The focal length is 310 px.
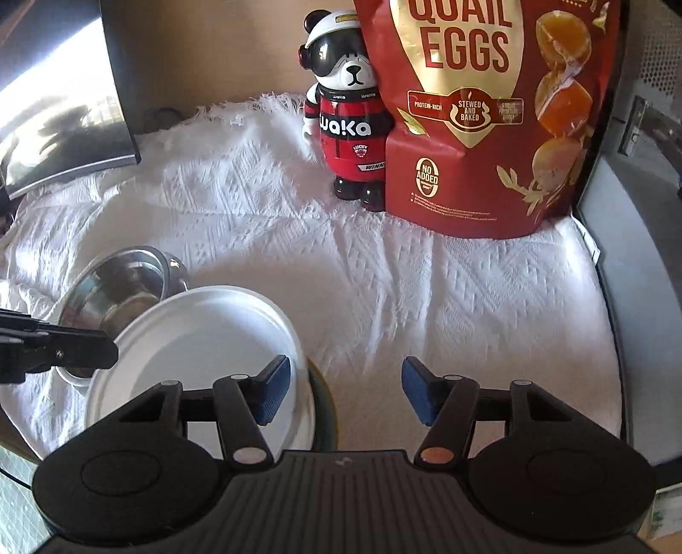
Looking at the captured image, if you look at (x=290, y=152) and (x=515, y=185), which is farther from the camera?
(x=290, y=152)

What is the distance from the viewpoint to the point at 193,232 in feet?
1.31

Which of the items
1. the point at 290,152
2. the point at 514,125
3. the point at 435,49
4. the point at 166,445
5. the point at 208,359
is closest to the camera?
the point at 166,445

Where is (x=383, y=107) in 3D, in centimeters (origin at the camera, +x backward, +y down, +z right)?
(-28.0, -18.1, 3.9)

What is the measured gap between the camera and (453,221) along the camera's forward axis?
33.4 centimetres

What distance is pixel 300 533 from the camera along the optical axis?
0.04 meters

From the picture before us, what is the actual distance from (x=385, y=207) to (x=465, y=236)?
104mm

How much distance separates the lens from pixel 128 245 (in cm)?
39.4

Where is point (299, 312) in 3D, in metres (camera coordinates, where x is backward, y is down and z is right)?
(-0.311, 0.024, -0.045)

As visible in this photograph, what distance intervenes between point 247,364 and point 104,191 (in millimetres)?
477

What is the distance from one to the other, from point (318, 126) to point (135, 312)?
0.31 m

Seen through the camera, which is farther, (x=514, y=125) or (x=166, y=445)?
(x=514, y=125)

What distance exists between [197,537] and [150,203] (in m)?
0.50

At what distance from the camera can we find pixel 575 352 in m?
0.24

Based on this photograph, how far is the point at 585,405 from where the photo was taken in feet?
0.68

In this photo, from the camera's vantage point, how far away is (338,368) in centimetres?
27.2

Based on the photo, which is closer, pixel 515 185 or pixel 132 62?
pixel 515 185

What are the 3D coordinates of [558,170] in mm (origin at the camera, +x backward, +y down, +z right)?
(-271, -128, 233)

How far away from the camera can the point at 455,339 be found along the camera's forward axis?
0.908 feet

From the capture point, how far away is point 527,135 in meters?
0.24

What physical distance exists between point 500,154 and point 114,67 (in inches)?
20.69

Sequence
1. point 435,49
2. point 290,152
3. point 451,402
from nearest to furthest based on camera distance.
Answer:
point 451,402 < point 435,49 < point 290,152

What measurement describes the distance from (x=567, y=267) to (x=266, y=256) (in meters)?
0.35
